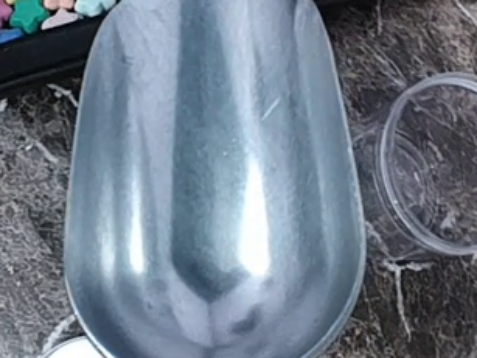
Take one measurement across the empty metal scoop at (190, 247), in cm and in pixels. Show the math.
Actual size: about 6.0 cm
Edge pixels: (65, 265), (362, 224)
Size in the image = sqrt((362 - 65)^2 + (265 - 224)^2) = 300 px
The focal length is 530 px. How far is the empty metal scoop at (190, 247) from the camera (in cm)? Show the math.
Depth = focal length * actual size / size in the image = 530 * 6.0 / 300 = 10.6 cm
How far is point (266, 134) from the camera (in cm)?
11.5
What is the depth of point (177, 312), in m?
0.10
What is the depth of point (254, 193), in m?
0.11
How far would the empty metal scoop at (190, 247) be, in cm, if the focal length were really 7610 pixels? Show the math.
Depth = focal length * actual size / size in the image = 7610 * 6.0 / 300 = 152.2 cm
